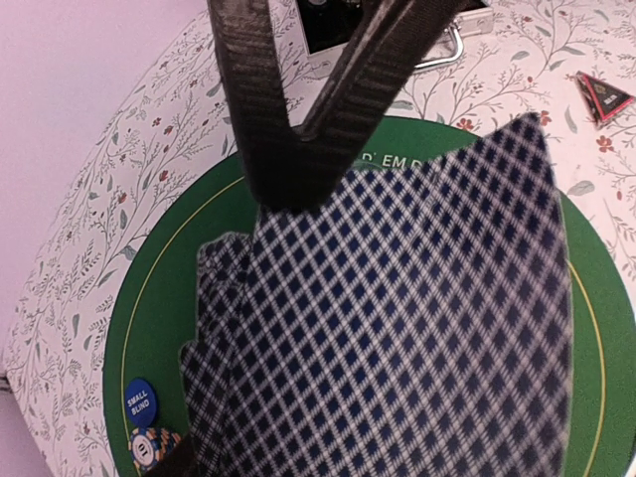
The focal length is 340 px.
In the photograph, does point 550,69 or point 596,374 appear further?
point 550,69

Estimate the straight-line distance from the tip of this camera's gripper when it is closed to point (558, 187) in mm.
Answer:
243

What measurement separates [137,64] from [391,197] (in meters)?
0.59

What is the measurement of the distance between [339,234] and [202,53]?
1.661 feet

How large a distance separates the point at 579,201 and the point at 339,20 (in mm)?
311

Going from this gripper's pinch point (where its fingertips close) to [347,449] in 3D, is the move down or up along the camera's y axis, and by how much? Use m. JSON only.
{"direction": "up", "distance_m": 0.017}

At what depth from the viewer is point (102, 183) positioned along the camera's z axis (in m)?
0.42

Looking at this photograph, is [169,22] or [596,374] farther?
[169,22]

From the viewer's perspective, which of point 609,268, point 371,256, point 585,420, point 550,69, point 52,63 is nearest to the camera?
point 371,256

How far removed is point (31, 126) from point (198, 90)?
0.27m

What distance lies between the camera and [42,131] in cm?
38.4

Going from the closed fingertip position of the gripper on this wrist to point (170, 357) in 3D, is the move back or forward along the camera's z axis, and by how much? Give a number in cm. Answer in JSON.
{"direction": "forward", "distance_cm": 18.3}

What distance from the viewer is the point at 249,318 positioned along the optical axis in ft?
0.20

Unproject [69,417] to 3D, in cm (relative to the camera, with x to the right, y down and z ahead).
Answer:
(-30.5, 22.7, 29.9)

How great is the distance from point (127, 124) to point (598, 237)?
23.13 inches

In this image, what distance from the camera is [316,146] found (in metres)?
0.06

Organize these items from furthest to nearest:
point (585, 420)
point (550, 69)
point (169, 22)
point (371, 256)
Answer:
point (169, 22), point (550, 69), point (585, 420), point (371, 256)

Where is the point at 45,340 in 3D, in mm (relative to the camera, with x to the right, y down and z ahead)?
(-384, 150, 359)

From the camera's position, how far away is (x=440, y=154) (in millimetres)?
258

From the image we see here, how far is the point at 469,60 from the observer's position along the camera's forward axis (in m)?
0.28

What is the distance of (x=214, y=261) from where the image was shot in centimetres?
6.4

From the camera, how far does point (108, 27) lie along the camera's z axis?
40.0cm

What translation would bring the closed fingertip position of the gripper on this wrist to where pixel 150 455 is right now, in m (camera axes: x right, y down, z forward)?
(-0.139, 0.133, 0.125)

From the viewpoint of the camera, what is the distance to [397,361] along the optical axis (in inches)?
1.97

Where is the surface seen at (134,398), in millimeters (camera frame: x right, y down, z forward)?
(-175, 159, 270)

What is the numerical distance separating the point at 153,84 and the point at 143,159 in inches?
6.40

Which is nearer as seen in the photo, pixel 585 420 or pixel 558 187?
pixel 585 420
